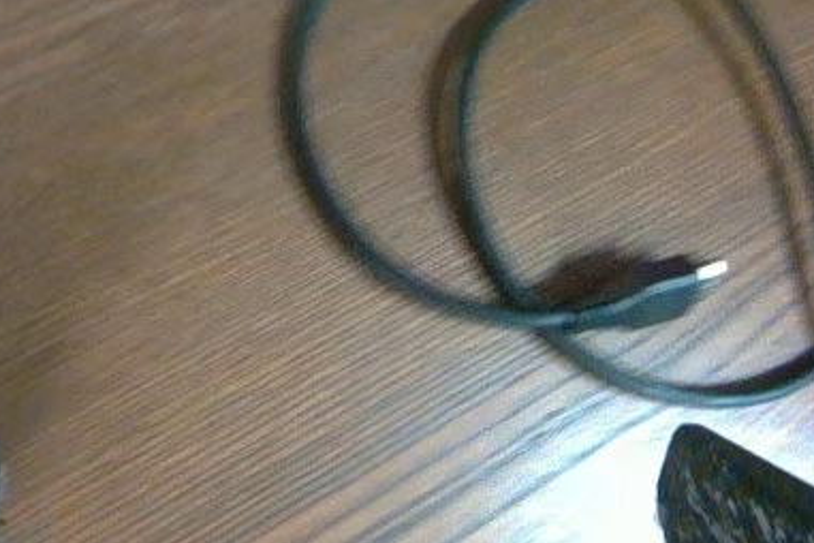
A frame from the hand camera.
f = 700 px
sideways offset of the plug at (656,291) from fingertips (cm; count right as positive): 8.8
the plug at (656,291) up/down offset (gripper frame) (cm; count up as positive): -3.3
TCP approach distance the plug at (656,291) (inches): 3.7
